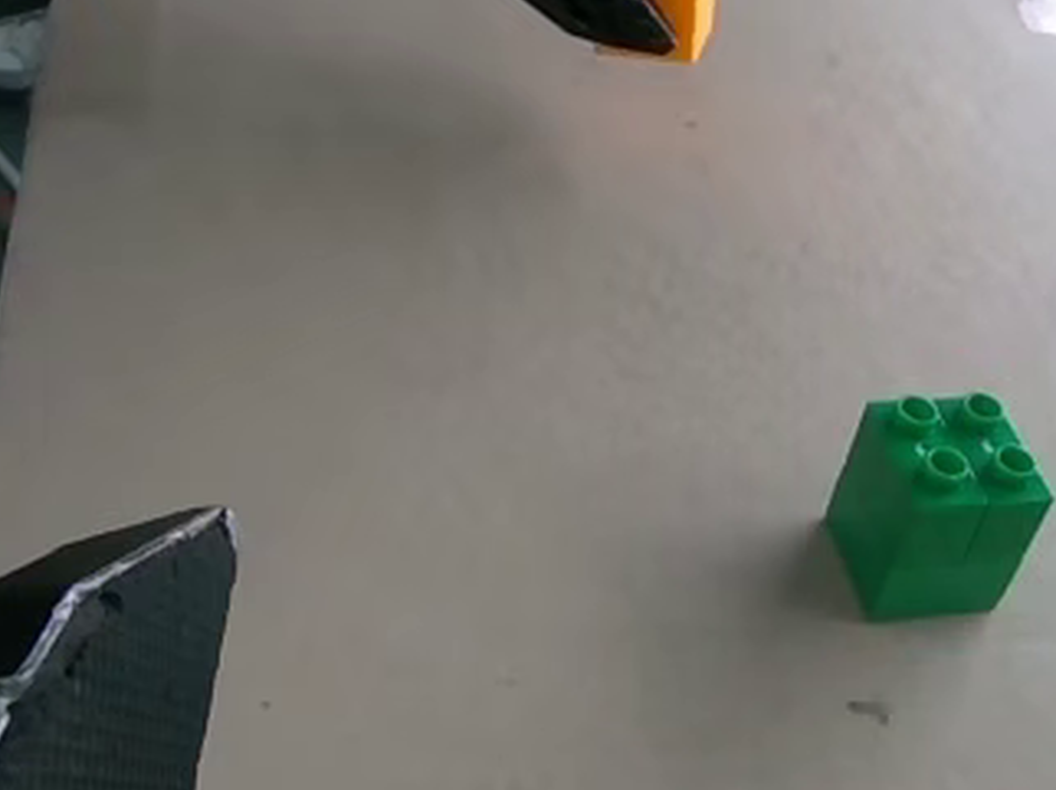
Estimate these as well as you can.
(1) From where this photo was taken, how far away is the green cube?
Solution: ~25.0 centimeters
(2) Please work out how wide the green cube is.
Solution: ~4.8 centimeters
